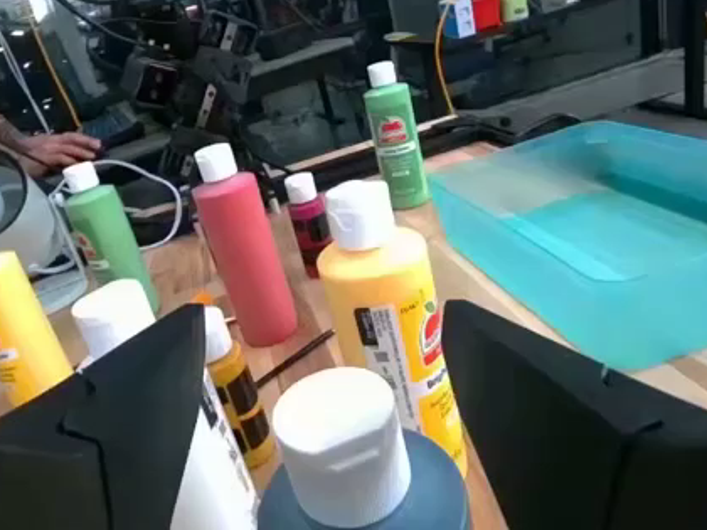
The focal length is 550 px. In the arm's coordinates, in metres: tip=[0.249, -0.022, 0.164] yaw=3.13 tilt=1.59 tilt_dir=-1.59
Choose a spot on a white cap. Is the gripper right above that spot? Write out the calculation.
White cap: pixel (335, 426)
Going straight down, the gripper lands at: (373, 450)
Error right in the picture: about -0.007 m
Error up in the picture: about 0.005 m
Picture right, in the arm's axes = (cos(yaw), sin(yaw)) = (cos(3.13), sin(3.13)) = (-1.000, 0.012)
Picture up, in the arm's axes = (-sin(yaw), cos(yaw)) = (-0.012, -1.000)
Move = error right * picture right + error up * picture up = -0.007 * (-1.000, 0.012) + 0.005 * (-0.012, -1.000) = (0.007, -0.005) m
New position = tip + move = (0.249, -0.022) + (0.007, -0.005) = (0.256, -0.027) m
Distance to move = sqrt(0.007^2 + (-0.005)^2) = 0.009 m
Lined up (within 0.02 m)? 0.009 < 0.02, so yes
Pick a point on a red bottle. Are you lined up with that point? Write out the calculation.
Red bottle: pixel (307, 201)
Going straight down, the gripper lands at: (373, 450)
Error right in the picture: about -0.015 m
Error up in the picture: about 0.383 m
Picture right, in the arm's axes = (cos(yaw), sin(yaw)) = (cos(3.13), sin(3.13)) = (-1.000, 0.012)
Picture up, in the arm's axes = (-sin(yaw), cos(yaw)) = (-0.012, -1.000)
Move = error right * picture right + error up * picture up = -0.015 * (-1.000, 0.012) + 0.383 * (-0.012, -1.000) = (0.010, -0.383) m
New position = tip + move = (0.249, -0.022) + (0.010, -0.383) = (0.259, -0.405) m
Distance to move = sqrt(0.010^2 + (-0.383)^2) = 0.383 m
Lined up (within 0.02 m)? 0.383 >= 0.02, so no
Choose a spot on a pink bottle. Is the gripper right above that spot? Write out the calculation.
Pink bottle: pixel (234, 224)
Going straight down, the gripper lands at: (373, 450)
Error right in the picture: about -0.066 m
Error up in the picture: about 0.282 m
Picture right, in the arm's axes = (cos(yaw), sin(yaw)) = (cos(3.13), sin(3.13)) = (-1.000, 0.012)
Picture up, in the arm's axes = (-sin(yaw), cos(yaw)) = (-0.012, -1.000)
Move = error right * picture right + error up * picture up = -0.066 * (-1.000, 0.012) + 0.282 * (-0.012, -1.000) = (0.063, -0.283) m
New position = tip + move = (0.249, -0.022) + (0.063, -0.283) = (0.312, -0.305) m
Distance to move = sqrt(0.063^2 + (-0.283)^2) = 0.290 m
Lined up (within 0.02 m)? 0.290 >= 0.02, so no
